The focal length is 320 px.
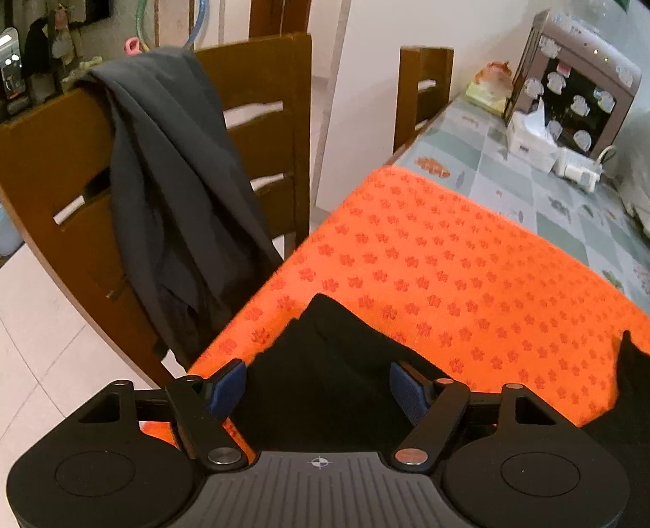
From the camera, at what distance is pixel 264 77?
36.8 centimetres

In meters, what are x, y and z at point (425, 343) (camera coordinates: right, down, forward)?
(0.068, 0.053, 0.204)

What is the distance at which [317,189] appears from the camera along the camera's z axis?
4.467 ft

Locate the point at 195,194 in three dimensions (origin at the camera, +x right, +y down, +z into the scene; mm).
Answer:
(-133, -73, 306)

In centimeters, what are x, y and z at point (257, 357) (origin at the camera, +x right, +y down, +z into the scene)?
(-3.6, 5.0, 16.4)

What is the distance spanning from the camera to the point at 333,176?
127.5 cm

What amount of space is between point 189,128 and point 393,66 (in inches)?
33.24

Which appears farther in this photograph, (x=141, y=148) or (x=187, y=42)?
(x=187, y=42)

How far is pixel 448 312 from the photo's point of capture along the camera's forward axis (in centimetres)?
22.5

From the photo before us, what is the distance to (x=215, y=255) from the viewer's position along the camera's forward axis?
348 millimetres

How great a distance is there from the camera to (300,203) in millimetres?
522

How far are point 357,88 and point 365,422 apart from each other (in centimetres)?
108.2

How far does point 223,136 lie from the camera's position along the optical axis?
1.101ft

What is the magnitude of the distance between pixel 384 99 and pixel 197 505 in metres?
1.117

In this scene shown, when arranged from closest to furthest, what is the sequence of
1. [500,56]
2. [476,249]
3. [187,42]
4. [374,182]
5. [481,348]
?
[481,348]
[476,249]
[374,182]
[500,56]
[187,42]

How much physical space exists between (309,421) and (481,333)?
0.148 m

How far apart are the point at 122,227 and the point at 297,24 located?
3.417 metres

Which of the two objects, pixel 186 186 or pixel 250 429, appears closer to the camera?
pixel 250 429

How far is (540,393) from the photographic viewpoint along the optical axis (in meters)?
0.187

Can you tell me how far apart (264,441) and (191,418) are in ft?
0.261

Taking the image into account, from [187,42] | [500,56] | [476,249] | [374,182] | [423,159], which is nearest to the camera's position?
[476,249]

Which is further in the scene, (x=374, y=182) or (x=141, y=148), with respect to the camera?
(x=374, y=182)

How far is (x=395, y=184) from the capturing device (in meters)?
0.327
